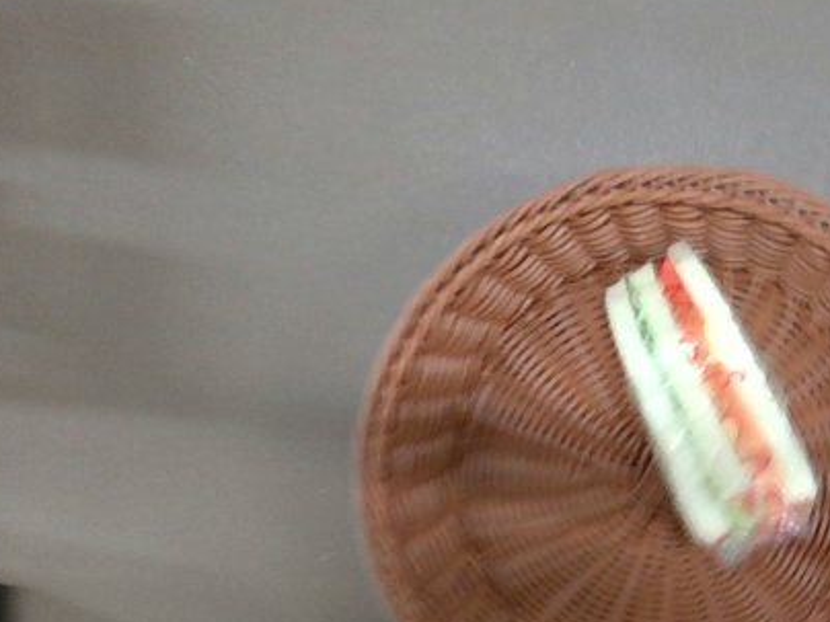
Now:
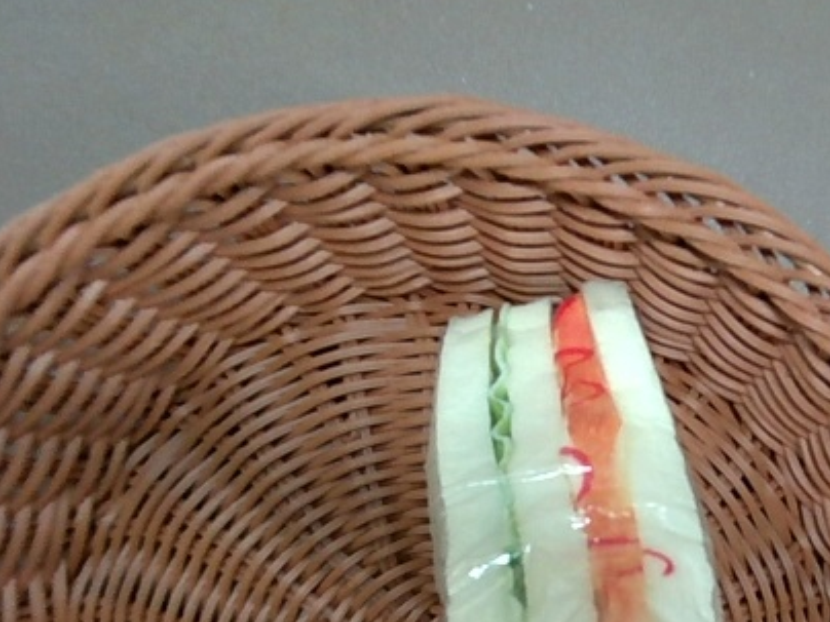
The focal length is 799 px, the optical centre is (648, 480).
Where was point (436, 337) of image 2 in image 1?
[603, 295]
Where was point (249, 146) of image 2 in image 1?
[510, 227]
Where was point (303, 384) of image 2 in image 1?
[544, 339]
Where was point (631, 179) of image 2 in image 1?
[695, 185]
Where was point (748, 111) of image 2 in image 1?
[742, 110]
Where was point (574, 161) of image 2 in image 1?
[665, 185]
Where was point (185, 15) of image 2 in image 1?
[426, 158]
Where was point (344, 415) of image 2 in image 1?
[569, 350]
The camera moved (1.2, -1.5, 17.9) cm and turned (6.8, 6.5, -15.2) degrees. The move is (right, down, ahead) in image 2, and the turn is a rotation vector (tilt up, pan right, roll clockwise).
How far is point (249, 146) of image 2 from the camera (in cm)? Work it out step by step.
Match in image 1: (510, 227)
Lens distortion: small
Corrected for the turn = (510, 227) rotated by (-6.8, -6.5, 15.2) degrees = (480, 284)
Disparity in x = 480 - 249 = 231 px
Pixels from centre = 480 - 648 = -168 px
Depth = (focal length * move right - pixels from centre * move ahead) / disparity = (799 * 1.2 - (-168) * 17.9) / 231 = (958.8 - (-3007.2)) / 231 = 3966 / 231 = 17.2 cm
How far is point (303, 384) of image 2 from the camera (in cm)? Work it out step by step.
Match in image 1: (544, 339)
Lens distortion: small
Corrected for the turn = (544, 339) rotated by (-6.8, -6.5, 15.2) degrees = (482, 398)
Disparity in x = 482 - 303 = 179 px
Pixels from centre = 482 - 648 = -166 px
Depth = (focal length * move right - pixels from centre * move ahead) / disparity = (799 * 1.2 - (-166) * 17.9) / 179 = (958.8 - (-2971.4)) / 179 = 3930.2 / 179 = 22.0 cm
